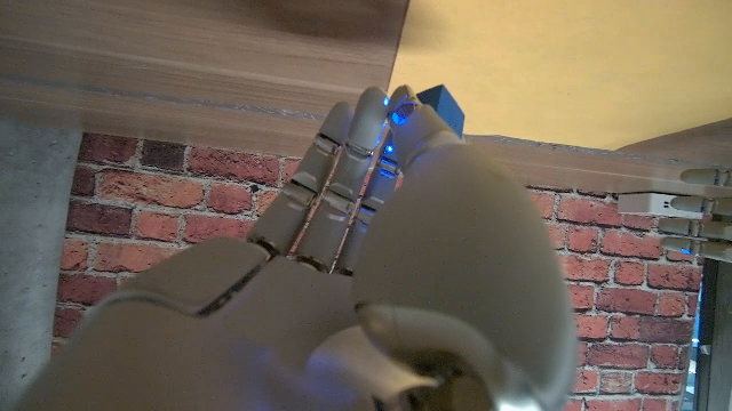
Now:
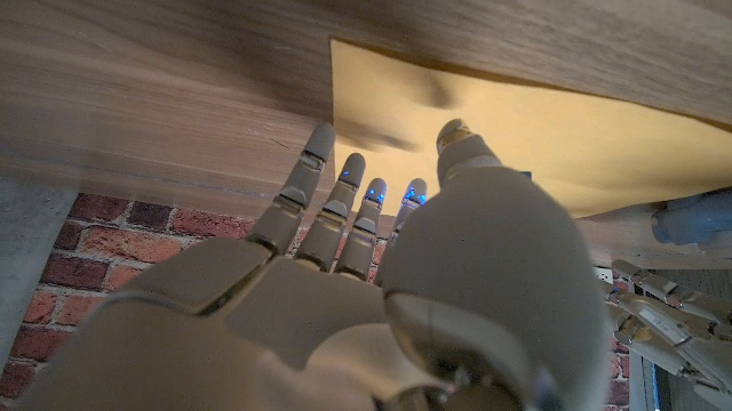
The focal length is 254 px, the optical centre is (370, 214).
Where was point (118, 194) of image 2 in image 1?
[124, 132]
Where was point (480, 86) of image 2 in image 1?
out of view
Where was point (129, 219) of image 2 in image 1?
[143, 161]
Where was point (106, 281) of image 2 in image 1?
[133, 227]
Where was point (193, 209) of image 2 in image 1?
[208, 146]
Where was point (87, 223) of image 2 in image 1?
[99, 166]
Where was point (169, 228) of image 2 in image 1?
[187, 169]
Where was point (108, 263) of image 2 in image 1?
[130, 208]
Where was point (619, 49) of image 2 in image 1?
out of view
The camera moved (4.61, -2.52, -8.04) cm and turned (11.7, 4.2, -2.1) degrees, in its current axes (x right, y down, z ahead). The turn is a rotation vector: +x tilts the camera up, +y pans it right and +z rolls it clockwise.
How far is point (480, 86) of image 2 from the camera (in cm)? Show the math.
Match in image 1: out of view, so can't triangulate
Depth by eye: about 13.0 cm
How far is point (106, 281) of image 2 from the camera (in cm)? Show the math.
Match in image 1: (133, 227)
Lens distortion: small
Without the rotation = (133, 227) rotated by (-11.7, -4.2, 2.1) degrees = (86, 273)
Parallax in x = 86 - 106 = -20 px
Pixels from centre = 86 - 370 = -284 px
Depth = (focal length * move right - pixels from centre * move ahead) / parallax = (254 * 4.61 - (-284) * (-8.04)) / (-20) = (1170.94 - 2283.36) / (-20) = -1112.42 / (-20) = 55.6 cm
